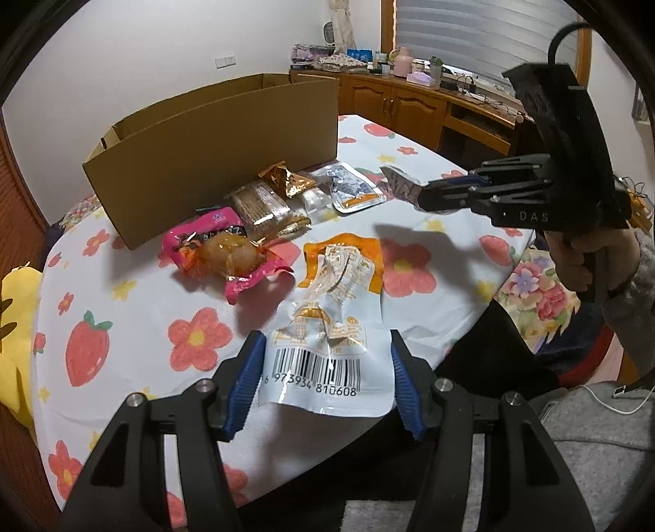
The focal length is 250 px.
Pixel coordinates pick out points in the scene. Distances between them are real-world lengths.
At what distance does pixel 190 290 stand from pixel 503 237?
340 mm

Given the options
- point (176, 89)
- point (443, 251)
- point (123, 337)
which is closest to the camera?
point (123, 337)

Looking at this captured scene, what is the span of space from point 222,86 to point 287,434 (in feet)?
1.70

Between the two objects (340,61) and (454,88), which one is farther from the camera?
(340,61)

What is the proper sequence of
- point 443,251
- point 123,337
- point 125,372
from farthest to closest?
1. point 443,251
2. point 123,337
3. point 125,372

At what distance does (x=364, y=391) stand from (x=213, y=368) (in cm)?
11.2

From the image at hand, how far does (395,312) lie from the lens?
7.32 inches

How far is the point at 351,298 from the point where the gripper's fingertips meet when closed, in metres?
0.03

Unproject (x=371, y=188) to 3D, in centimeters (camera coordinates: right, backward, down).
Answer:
(5.4, -28.3, -9.8)

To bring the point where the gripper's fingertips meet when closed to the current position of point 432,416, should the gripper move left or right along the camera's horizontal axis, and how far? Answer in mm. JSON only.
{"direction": "right", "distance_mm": 34}

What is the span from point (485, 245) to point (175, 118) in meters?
0.34

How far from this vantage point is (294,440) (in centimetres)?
12.8

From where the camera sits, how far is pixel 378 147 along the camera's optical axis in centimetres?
38.4

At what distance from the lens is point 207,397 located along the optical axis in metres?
0.07

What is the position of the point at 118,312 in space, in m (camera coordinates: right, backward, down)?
(-0.203, -0.182, 0.040)

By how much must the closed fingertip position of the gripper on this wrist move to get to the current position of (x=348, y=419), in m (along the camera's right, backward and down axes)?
(0.014, -0.006, 0.057)

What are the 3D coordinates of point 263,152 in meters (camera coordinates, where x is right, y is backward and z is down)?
(-0.074, -0.269, -0.141)

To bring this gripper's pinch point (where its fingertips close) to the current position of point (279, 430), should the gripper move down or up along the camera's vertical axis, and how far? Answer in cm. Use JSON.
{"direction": "down", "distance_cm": 6.4}

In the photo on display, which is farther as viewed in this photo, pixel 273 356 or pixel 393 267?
pixel 393 267

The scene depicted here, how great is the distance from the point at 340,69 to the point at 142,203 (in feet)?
6.08

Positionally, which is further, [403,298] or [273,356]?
[403,298]

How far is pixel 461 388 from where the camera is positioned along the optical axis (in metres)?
0.07

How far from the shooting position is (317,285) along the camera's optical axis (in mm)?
139

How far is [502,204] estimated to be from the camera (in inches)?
4.80

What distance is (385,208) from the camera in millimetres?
272

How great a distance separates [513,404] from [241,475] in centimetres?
14.9

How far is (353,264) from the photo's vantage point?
15.6 cm
